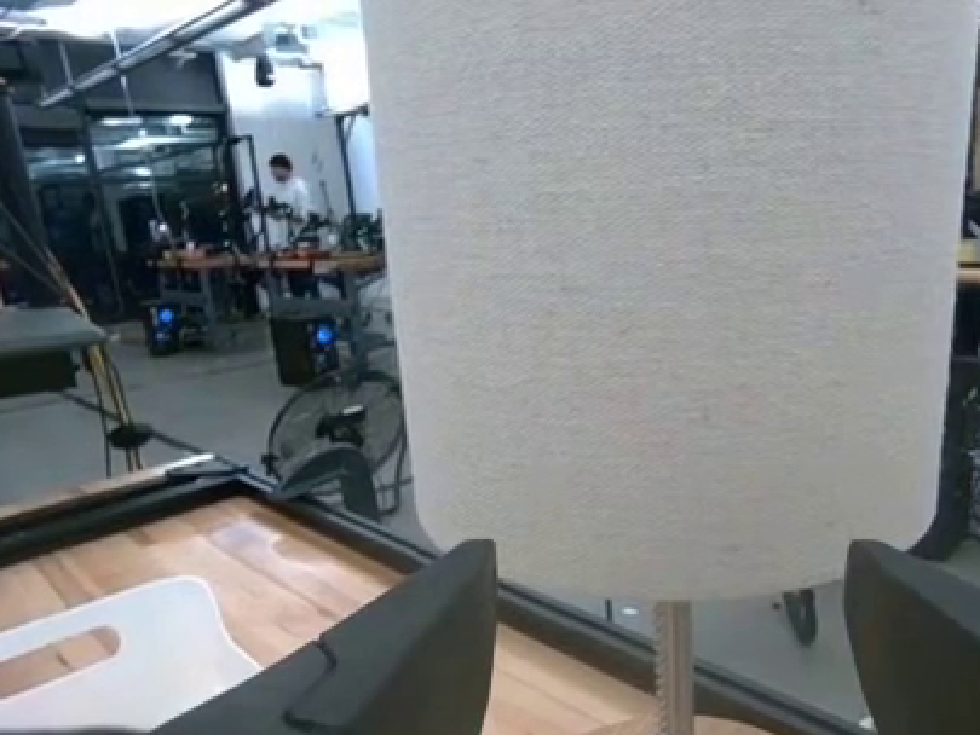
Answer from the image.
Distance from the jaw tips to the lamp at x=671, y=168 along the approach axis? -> 8.5 cm.
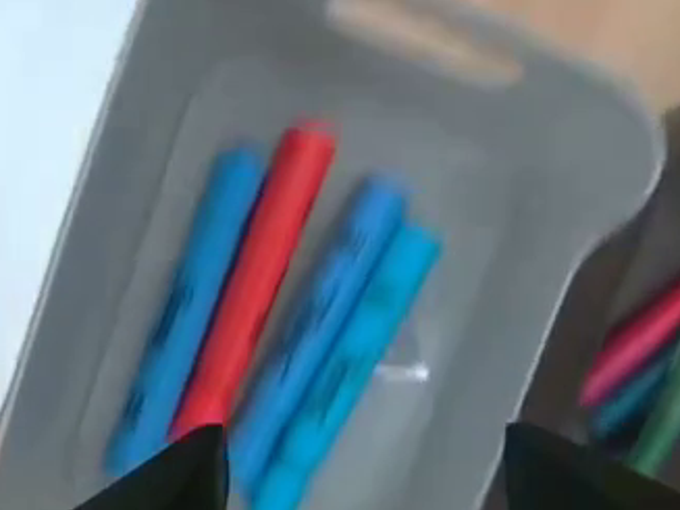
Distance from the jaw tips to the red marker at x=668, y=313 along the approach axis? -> 14.6 cm.
